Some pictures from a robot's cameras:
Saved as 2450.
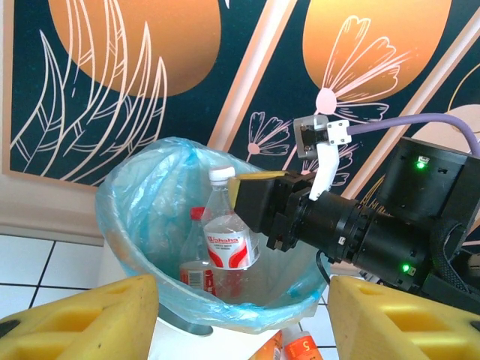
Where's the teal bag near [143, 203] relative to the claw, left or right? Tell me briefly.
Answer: Left!
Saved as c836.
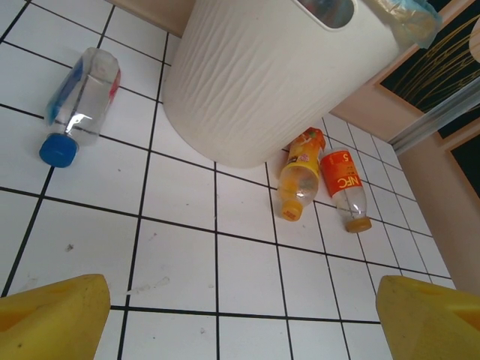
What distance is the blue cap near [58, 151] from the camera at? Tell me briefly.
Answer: Roughly 11.5 inches.
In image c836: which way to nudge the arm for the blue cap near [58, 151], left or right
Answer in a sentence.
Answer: That's left.
